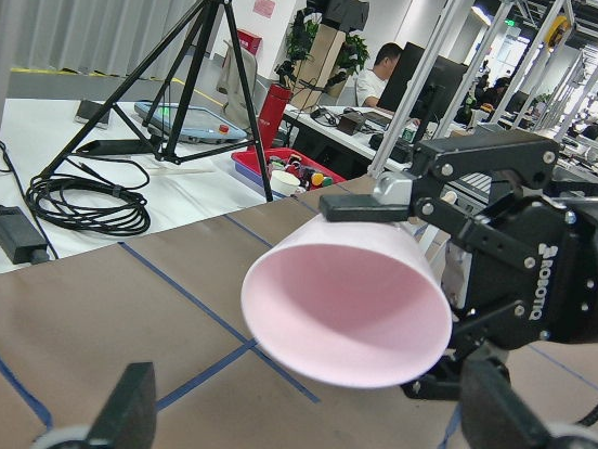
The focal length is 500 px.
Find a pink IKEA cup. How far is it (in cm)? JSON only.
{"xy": [342, 303], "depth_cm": 25.4}
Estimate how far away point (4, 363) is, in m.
0.462
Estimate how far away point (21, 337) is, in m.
0.496
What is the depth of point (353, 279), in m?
0.254
